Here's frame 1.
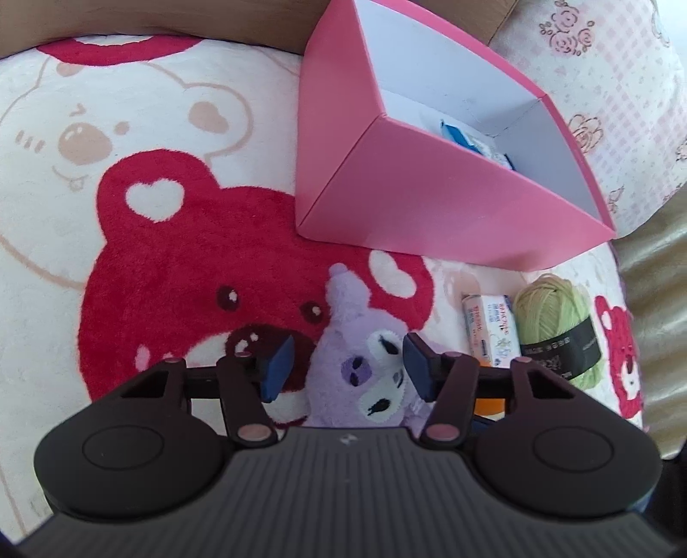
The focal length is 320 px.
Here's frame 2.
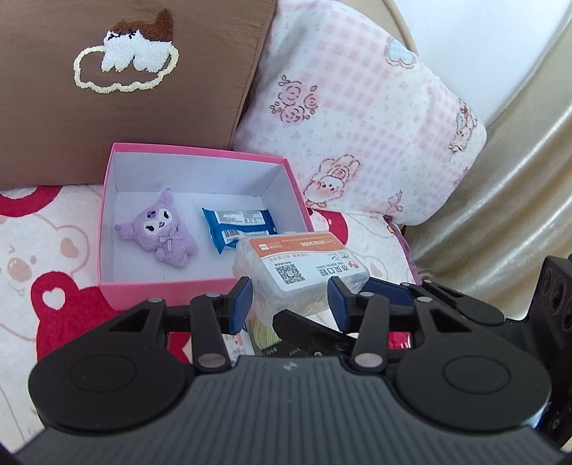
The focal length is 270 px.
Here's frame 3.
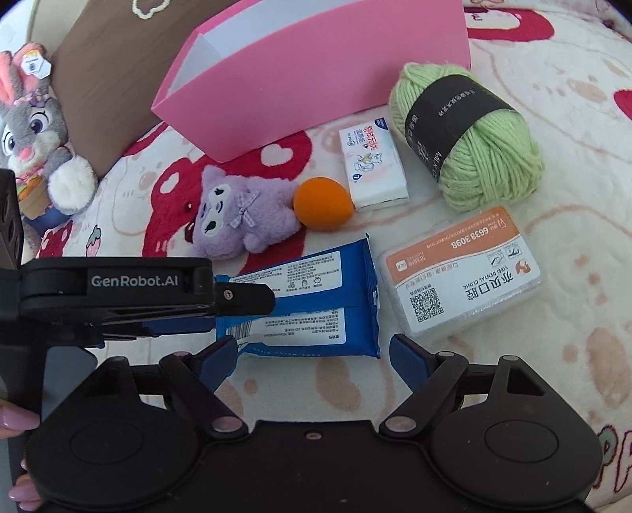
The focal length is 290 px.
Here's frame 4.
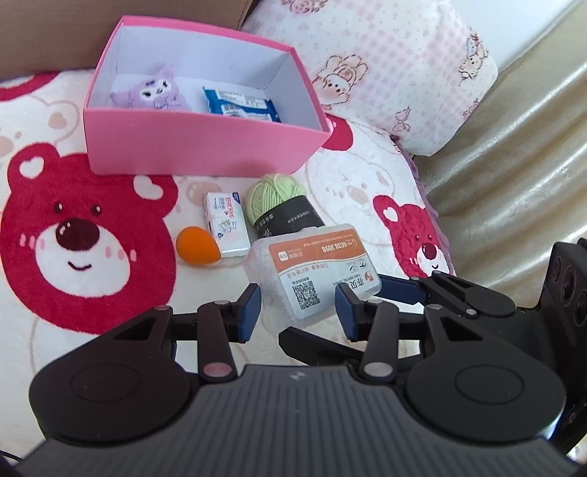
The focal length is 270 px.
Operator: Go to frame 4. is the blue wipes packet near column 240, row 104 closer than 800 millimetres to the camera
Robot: Yes
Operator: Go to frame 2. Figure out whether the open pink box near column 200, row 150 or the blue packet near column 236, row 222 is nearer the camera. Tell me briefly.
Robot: It's the open pink box.
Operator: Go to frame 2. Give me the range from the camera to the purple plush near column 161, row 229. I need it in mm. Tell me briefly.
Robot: Roughly 352 millimetres from the viewpoint.
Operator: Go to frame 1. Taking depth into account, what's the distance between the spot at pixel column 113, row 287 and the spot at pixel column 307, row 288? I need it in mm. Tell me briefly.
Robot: My estimate is 117 millimetres.
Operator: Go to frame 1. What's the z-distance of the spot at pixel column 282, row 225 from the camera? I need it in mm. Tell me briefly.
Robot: That's 204 millimetres.
